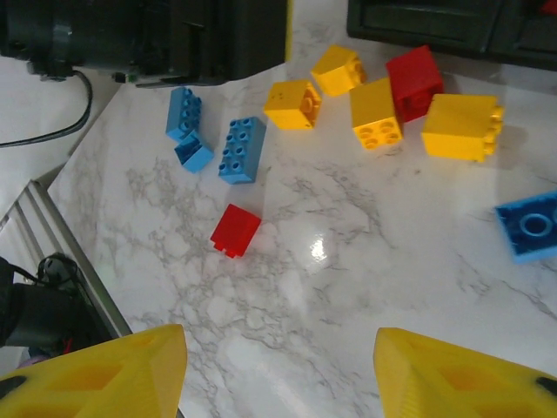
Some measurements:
nearer item, the blue lego at <528, 219> vs the blue brick at <238, 165>: blue lego
the blue brick at <238, 165> span (centimetres): 6.7
the blue brick at <238, 165> aperture needed (centimetres): 3.4
3D distance between the red lego at <414, 76> and the blue lego at <528, 219> (centimetres): 12.6
